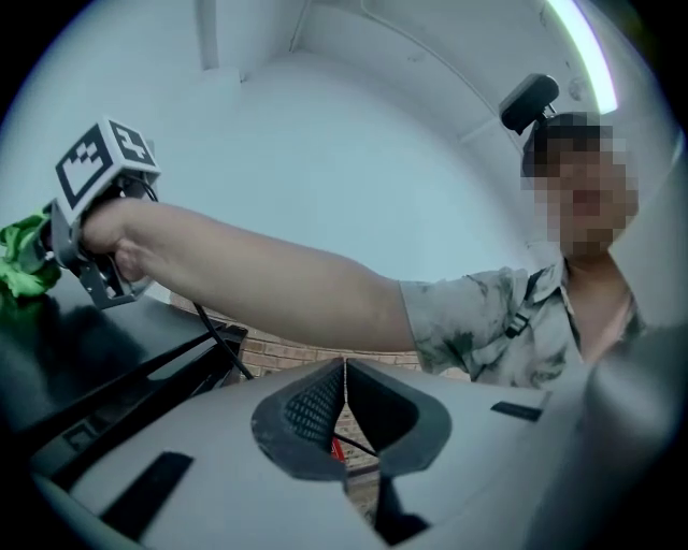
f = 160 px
### So is the point at (276, 147) further from the camera than 100 centimetres, would you say? Answer yes or no.
no

### I need to know if the point at (473, 187) is closer than 190 centimetres to the camera. Answer yes or no.
yes

### How far back from the lens is the point at (253, 362)? I need it in cm. Round it.
approx. 62 centimetres

### what is distance of the point at (390, 173) to the camera
I need it in cm. Round it.
approx. 77 centimetres

